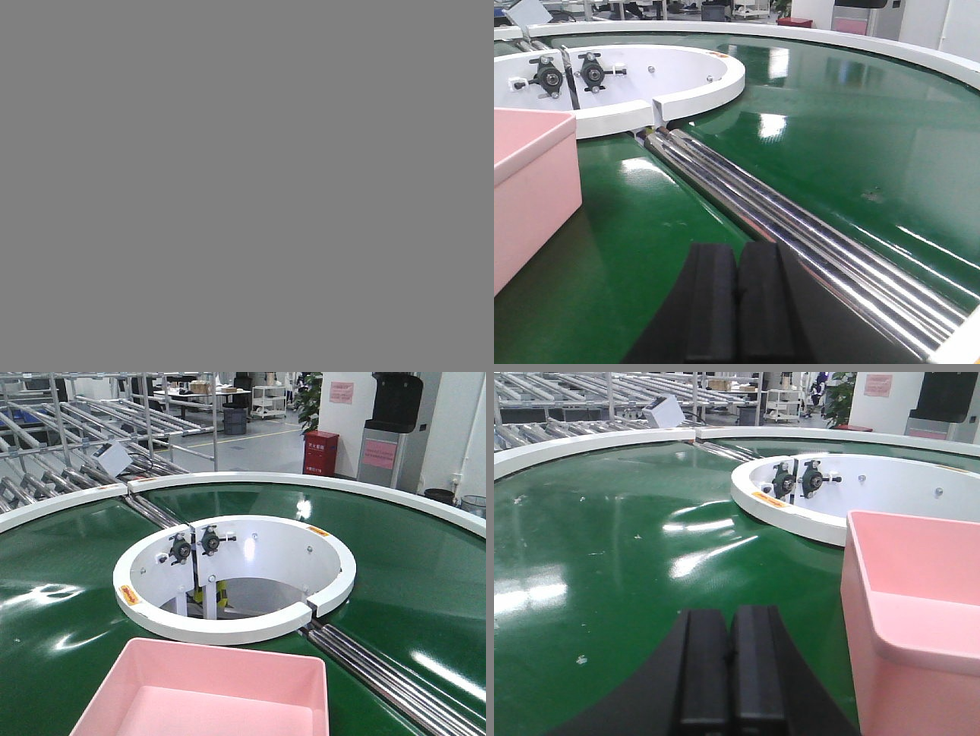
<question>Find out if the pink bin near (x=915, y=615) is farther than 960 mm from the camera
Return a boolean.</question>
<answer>False</answer>
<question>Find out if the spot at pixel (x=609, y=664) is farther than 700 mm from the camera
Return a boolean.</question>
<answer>False</answer>
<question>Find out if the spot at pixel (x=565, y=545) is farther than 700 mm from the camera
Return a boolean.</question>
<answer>False</answer>
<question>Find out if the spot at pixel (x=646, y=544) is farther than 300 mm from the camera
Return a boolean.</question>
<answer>True</answer>
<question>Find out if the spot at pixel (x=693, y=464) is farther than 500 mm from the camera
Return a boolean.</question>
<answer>True</answer>
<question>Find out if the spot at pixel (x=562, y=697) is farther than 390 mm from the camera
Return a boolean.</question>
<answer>False</answer>
